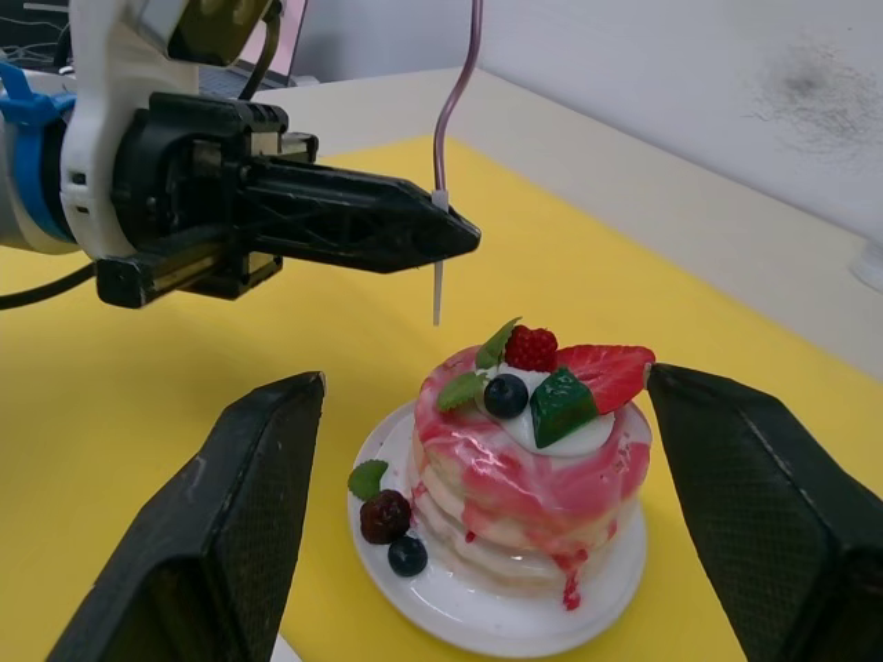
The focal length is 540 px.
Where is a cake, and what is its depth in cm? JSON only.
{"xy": [529, 461], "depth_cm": 17.0}
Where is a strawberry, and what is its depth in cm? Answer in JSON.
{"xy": [611, 371], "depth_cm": 18.5}
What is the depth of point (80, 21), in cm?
14.3
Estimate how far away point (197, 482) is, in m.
0.064
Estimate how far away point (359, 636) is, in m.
0.191
